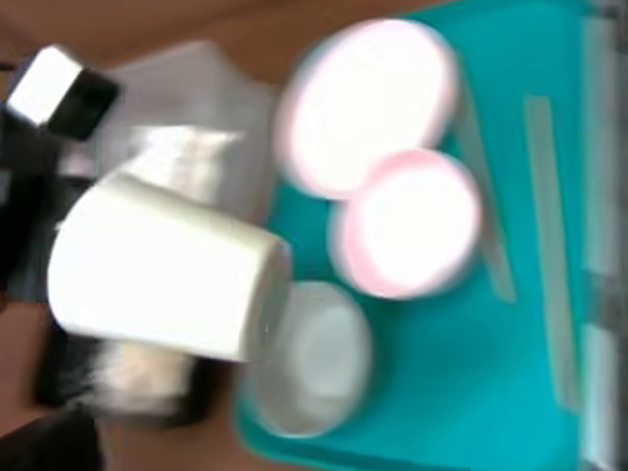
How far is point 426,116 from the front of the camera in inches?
20.30

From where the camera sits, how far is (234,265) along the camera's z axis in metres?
0.25

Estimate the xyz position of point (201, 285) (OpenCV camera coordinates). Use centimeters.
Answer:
(-4.5, 2.0, 24.6)

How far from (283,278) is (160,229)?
2.39 inches

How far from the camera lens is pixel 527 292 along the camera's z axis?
16.31 inches

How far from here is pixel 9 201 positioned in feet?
0.96

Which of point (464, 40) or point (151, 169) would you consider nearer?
point (464, 40)

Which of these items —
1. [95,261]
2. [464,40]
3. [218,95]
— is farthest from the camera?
[218,95]

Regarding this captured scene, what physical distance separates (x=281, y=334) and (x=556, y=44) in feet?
1.11

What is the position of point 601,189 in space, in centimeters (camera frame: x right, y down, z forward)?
(15.7, -2.5, 30.5)

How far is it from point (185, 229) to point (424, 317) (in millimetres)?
264

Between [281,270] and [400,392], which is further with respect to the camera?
[400,392]

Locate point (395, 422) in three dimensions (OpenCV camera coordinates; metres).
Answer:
(0.063, 0.144, 0.450)

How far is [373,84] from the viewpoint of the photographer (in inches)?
22.36

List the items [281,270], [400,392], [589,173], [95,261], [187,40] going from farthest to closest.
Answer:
[187,40] > [400,392] > [589,173] > [281,270] > [95,261]

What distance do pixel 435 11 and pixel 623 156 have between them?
0.28 m

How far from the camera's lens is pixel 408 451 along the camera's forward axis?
436 millimetres

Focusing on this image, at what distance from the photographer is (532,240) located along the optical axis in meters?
0.42

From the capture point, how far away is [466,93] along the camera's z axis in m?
0.50

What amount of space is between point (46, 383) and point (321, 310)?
0.39 m

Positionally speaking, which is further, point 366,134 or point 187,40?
point 187,40

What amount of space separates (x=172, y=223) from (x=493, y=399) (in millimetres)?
273

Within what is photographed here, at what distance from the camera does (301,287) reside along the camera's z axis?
1.713ft
